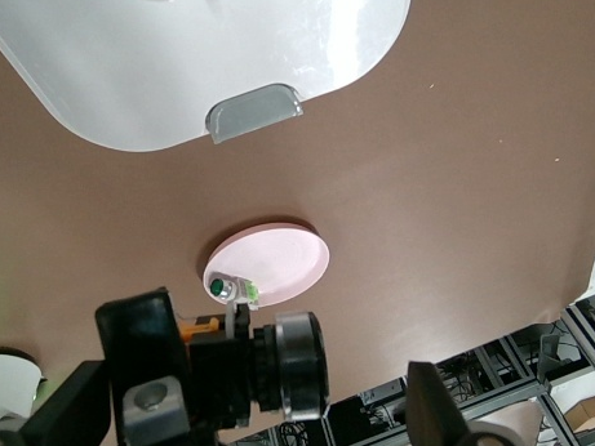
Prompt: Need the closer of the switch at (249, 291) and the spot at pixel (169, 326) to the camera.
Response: The spot at pixel (169, 326), I think.

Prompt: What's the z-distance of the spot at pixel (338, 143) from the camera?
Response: The depth is 58.9 cm.

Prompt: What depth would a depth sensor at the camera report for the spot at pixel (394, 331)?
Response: 103.0 cm, roughly.

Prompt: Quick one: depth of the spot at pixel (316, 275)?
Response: Around 75.8 cm.

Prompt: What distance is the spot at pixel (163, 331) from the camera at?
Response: Maybe 15.0 cm.

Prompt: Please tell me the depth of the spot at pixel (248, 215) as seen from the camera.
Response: It's about 64.2 cm away.

